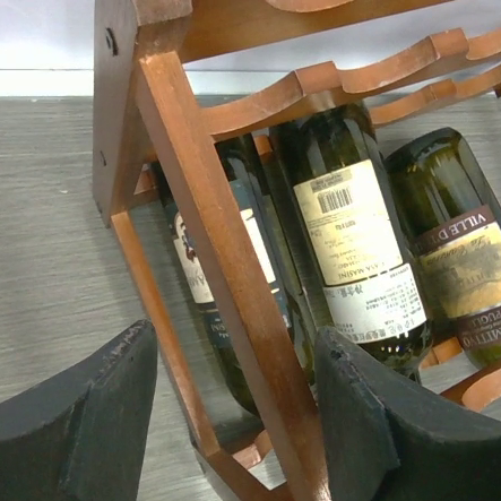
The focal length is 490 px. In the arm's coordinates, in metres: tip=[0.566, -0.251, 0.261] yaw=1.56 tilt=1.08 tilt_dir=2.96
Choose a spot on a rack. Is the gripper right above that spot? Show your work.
Rack: pixel (160, 33)
Where the gripper would land: (233, 333)
Gap right in the picture ≈ -0.029 m
Gap up in the picture ≈ 0.076 m
Picture right, in the arm's axes = (cos(yaw), sin(yaw)) = (cos(1.56), sin(1.56)) = (0.011, 1.000)
Picture up, in the arm's axes = (-sin(yaw), cos(yaw)) = (-1.000, 0.011)
Move = gap right * picture right + gap up * picture up = -0.029 * (0.011, 1.000) + 0.076 * (-1.000, 0.011) = (-0.076, -0.028) m
New position = tip + move = (0.566, -0.251) + (-0.076, -0.028) = (0.490, -0.279) m
Distance to move = sqrt((-0.076)^2 + (-0.028)^2) = 0.081 m
Lined up (within 0.02 m)? 0.081 >= 0.02, so no
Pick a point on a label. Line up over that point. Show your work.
Label: pixel (377, 310)
Where the gripper would land: (233, 333)
Gap right in the picture ≈ 0.154 m
Gap up in the picture ≈ 0.028 m
Picture right, in the arm's axes = (cos(yaw), sin(yaw)) = (cos(1.56), sin(1.56)) = (0.011, 1.000)
Picture up, in the arm's axes = (-sin(yaw), cos(yaw)) = (-1.000, 0.011)
Move = gap right * picture right + gap up * picture up = 0.154 * (0.011, 1.000) + 0.028 * (-1.000, 0.011) = (-0.026, 0.154) m
New position = tip + move = (0.566, -0.251) + (-0.026, 0.154) = (0.540, -0.097) m
Distance to move = sqrt((-0.026)^2 + 0.154^2) = 0.156 m
Lined up already (within 0.02 m)? 0.156 >= 0.02, so no
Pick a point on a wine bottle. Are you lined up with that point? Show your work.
Wine bottle: pixel (243, 155)
Where the gripper would land: (233, 333)
Gap right in the picture ≈ 0.049 m
Gap up in the picture ≈ 0.123 m
Picture right, in the arm's axes = (cos(yaw), sin(yaw)) = (cos(1.56), sin(1.56)) = (0.011, 1.000)
Picture up, in the arm's axes = (-sin(yaw), cos(yaw)) = (-1.000, 0.011)
Move = gap right * picture right + gap up * picture up = 0.049 * (0.011, 1.000) + 0.123 * (-1.000, 0.011) = (-0.122, 0.050) m
New position = tip + move = (0.566, -0.251) + (-0.122, 0.050) = (0.444, -0.201) m
Distance to move = sqrt((-0.122)^2 + 0.050^2) = 0.132 m
Lined up (within 0.02 m)? 0.132 >= 0.02, so no
